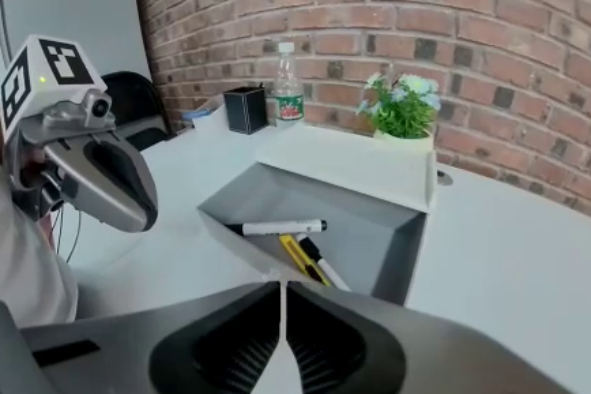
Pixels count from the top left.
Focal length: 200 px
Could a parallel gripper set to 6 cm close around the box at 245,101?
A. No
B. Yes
A.
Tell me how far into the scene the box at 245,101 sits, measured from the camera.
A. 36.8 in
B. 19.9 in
B.
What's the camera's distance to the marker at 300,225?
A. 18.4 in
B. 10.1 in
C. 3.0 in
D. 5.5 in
B.
